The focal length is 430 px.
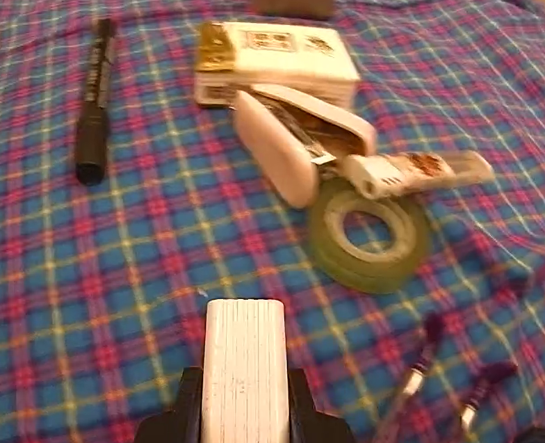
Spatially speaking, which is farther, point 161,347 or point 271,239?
point 271,239

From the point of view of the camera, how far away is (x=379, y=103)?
0.213 metres

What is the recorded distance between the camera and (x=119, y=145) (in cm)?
18.1

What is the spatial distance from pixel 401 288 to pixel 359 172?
0.046 meters

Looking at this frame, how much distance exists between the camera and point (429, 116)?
0.216 m

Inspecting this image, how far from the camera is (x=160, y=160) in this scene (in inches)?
7.01

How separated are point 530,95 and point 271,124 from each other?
0.216 m

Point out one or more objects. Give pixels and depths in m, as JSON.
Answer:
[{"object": "tape roll", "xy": [370, 234], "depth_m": 0.164}, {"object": "black marker", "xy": [95, 102], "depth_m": 0.181}, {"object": "white card box", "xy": [280, 64], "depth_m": 0.187}, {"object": "plaid cloth", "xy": [36, 297], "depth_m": 0.134}, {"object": "tube", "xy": [419, 172], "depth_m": 0.165}, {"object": "white stapler", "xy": [287, 144], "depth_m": 0.154}]

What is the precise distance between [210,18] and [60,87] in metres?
0.110

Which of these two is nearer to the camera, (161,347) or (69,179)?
(161,347)

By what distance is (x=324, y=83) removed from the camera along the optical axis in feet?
0.631

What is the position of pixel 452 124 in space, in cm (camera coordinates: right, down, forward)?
(9.8, -5.4, 21.6)

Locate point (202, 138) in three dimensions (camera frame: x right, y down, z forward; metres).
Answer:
(-0.031, -0.038, 0.189)

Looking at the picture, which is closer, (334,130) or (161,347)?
(161,347)

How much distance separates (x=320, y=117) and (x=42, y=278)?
12.5 centimetres

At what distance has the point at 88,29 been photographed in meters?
0.243

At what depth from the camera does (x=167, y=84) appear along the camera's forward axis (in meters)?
0.212

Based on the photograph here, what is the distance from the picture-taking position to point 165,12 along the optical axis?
0.848ft
